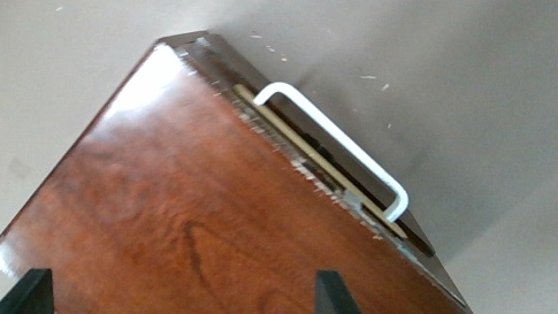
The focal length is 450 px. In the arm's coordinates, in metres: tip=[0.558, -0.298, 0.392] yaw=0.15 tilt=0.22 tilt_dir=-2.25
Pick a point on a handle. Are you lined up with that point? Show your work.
Handle: at (290, 91)
Going straight down, the gripper lands at: (238, 137)
Gap right in the picture ≈ 0.039 m
Gap up in the picture ≈ 0.026 m
Picture right, in the arm's axes = (cos(yaw), sin(yaw)) = (cos(0.15), sin(0.15)) = (0.989, 0.149)
Picture up, in the arm's axes = (-sin(yaw), cos(yaw)) = (-0.149, 0.989)
Move = gap right * picture right + gap up * picture up = 0.039 * (0.989, 0.149) + 0.026 * (-0.149, 0.989) = (0.035, 0.032) m
Goal = tip + move = (0.558, -0.298) + (0.035, 0.032) = (0.593, -0.266) m
Distance to move = sqrt(0.035^2 + 0.032^2) = 0.047 m
Lined up (within 0.02 m)? 0.047 >= 0.02, so no
